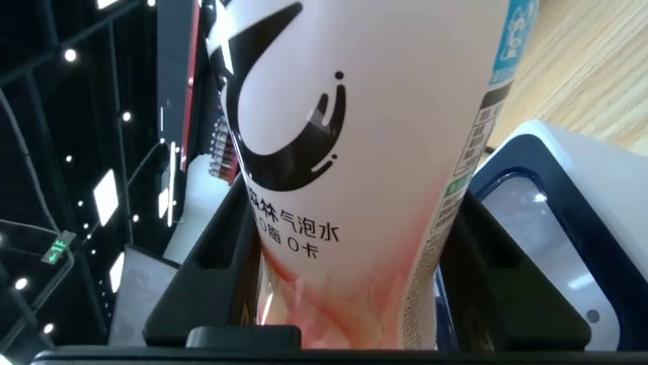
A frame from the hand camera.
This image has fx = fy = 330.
> Give me the range from the camera to pixel 387,170. Answer in cm.
6.1 centimeters
> What's the camera's distance to pixel 318,226? Answer in cm.
7.1 centimeters
> Camera-to-pixel 622,70 range? Answer in cm.
17.3 centimeters
> Which has the larger depth value, pixel 275,258 or pixel 569,16?
Pixel 569,16
> What is the depth value of pixel 481,215? Answer in cm.
9.5 centimeters
> how far away is pixel 406,189 from the camera in this shot
Answer in cm.
6.4 centimeters
